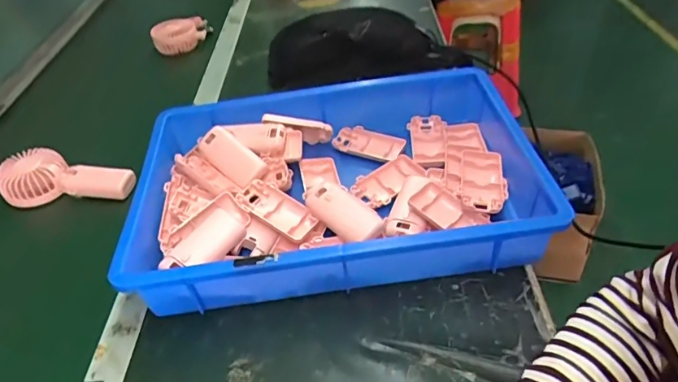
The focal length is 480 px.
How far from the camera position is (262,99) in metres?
0.668

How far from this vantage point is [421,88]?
0.674 metres

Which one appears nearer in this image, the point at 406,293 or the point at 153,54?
the point at 406,293

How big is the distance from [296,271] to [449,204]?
19.6 cm

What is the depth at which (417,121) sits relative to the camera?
0.694 metres

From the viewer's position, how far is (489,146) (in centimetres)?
65.2

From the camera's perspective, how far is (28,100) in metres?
0.877

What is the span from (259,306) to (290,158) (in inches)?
7.77

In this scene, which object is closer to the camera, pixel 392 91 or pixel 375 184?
pixel 375 184

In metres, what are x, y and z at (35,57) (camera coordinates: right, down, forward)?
(-0.618, -0.272, 0.987)

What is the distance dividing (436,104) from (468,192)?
188mm

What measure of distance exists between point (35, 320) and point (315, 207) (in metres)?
0.338

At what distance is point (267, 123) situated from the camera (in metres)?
0.627

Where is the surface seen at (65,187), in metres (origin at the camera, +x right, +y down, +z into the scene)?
(-0.376, -0.005, 0.667)

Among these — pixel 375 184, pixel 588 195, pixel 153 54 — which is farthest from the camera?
pixel 588 195

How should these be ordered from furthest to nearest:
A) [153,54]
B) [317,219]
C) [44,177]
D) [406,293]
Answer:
1. [153,54]
2. [44,177]
3. [317,219]
4. [406,293]

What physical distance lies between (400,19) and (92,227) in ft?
1.940

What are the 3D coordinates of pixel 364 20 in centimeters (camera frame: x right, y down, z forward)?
(4.6, -30.4, 86.5)

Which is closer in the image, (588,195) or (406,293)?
(406,293)

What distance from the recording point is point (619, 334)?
352mm

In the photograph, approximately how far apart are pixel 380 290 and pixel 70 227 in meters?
0.404

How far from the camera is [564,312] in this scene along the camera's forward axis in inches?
53.15

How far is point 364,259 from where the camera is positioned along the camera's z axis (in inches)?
17.78
